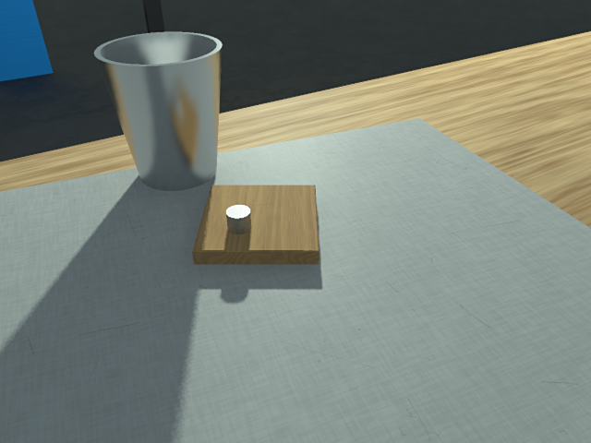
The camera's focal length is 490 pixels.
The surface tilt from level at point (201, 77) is 82°.
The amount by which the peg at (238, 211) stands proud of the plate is 1 cm.
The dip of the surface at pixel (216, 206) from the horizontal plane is 0°.
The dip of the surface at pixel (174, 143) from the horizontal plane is 83°.
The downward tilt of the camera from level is 34°.
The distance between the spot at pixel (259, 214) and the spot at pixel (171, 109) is 7 cm.
